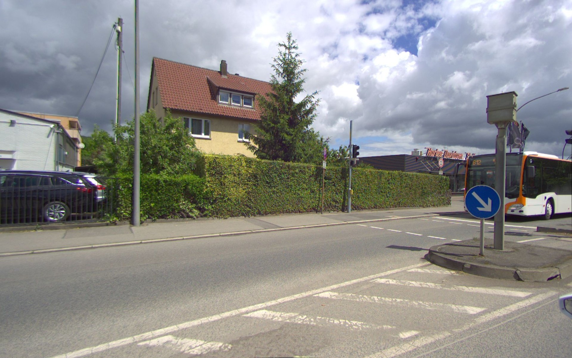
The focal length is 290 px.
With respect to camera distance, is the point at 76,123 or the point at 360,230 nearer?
the point at 360,230

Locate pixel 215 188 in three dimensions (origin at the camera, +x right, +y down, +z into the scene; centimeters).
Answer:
(-261, 26, 1049)

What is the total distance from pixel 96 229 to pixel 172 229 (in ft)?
6.45

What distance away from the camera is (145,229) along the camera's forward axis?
318 inches

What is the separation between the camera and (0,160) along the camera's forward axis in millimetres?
22351

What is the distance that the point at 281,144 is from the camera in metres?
16.6

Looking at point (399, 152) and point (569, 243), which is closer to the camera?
point (569, 243)

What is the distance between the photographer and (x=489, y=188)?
524 centimetres

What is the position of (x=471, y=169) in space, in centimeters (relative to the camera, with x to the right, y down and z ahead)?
(931, -55, 1494)

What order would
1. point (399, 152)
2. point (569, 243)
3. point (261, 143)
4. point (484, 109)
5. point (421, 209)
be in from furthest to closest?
point (399, 152) > point (261, 143) > point (421, 209) > point (569, 243) > point (484, 109)

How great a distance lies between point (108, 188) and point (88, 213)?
139 centimetres

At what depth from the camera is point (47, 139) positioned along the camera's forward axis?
23904 millimetres

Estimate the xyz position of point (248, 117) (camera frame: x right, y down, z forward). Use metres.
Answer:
(-3.34, -5.18, 24.92)

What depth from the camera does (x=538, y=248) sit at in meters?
5.99

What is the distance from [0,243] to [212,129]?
711 inches

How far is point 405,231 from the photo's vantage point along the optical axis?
29.1 ft

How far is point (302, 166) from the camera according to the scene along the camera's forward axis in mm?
12712

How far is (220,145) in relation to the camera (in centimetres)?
2394

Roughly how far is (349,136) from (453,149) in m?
27.3

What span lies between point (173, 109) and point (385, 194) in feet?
53.2

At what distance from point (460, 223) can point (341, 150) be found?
1647cm

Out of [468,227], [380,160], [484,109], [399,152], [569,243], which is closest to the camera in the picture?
[484,109]

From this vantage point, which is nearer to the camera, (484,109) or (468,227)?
(484,109)
